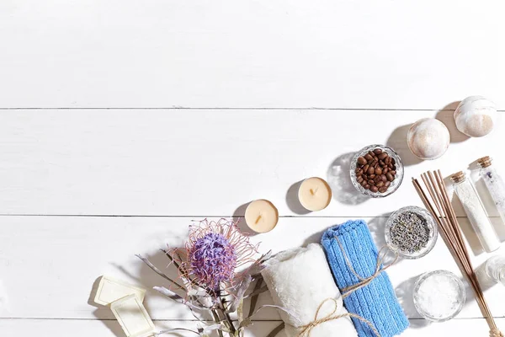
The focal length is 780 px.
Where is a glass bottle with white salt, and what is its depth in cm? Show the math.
Pixel: (475, 212)
Opposite edges: (456, 173), (494, 250)
Size in the image = √((494 - 456)² + (250 - 173)²) = 86 px
Real size ≈ 9.6 cm
Depth = focal length · real size / size in the image = 780 · 9.6 / 86 = 87.1 cm
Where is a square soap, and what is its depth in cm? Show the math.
Pixel: (116, 291)
Opposite edges: (97, 291), (145, 291)
Size in the image = 145 - 97 = 48 px
Real size ≈ 5.6 cm
Depth = focal length · real size / size in the image = 780 · 5.6 / 48 = 91.0 cm
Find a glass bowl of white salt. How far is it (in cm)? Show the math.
Pixel: (438, 296)
Opposite edges: (414, 301), (465, 291)
Size in the image = √((465 - 414)² + (301 - 291)²) = 52 px
Real size ≈ 5.8 cm
Depth = focal length · real size / size in the image = 780 · 5.8 / 52 = 87.0 cm
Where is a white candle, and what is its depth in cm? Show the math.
Pixel: (315, 194)
Opposite edges: (301, 183), (327, 205)
Size in the image = √((327 - 301)² + (205 - 183)²) = 34 px
Real size ≈ 3.9 cm
Depth = focal length · real size / size in the image = 780 · 3.9 / 34 = 89.5 cm
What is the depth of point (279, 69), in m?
0.907
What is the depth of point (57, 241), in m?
0.916
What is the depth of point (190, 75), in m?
0.912
